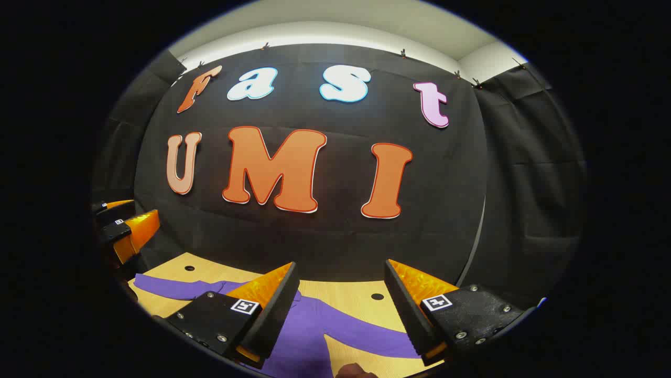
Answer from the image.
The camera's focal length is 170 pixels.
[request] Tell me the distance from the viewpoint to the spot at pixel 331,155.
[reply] Somewhere near 21.4 in.
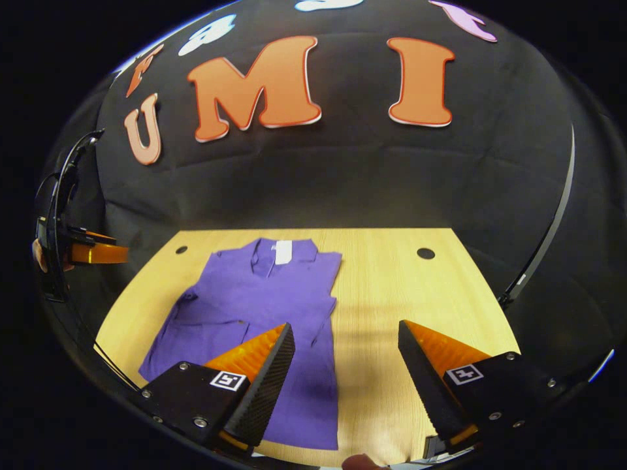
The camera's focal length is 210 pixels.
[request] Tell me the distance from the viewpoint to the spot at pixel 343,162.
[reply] Somewhere near 19.9 in.
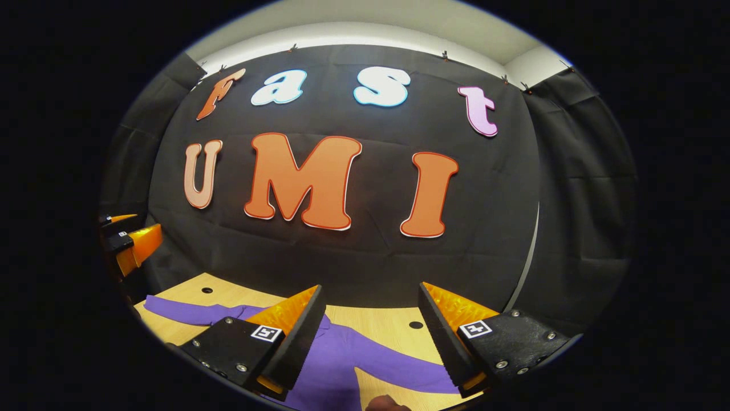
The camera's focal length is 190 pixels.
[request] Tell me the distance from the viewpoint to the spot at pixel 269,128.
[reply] Somewhere near 18.6 in.
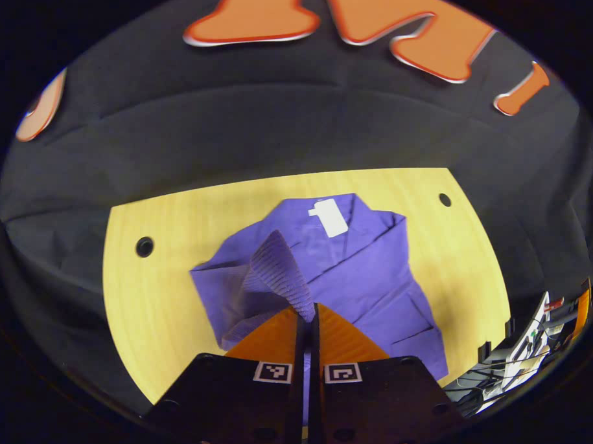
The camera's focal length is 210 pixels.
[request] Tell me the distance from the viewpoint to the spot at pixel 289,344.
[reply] Somewhere near 3.4 in.
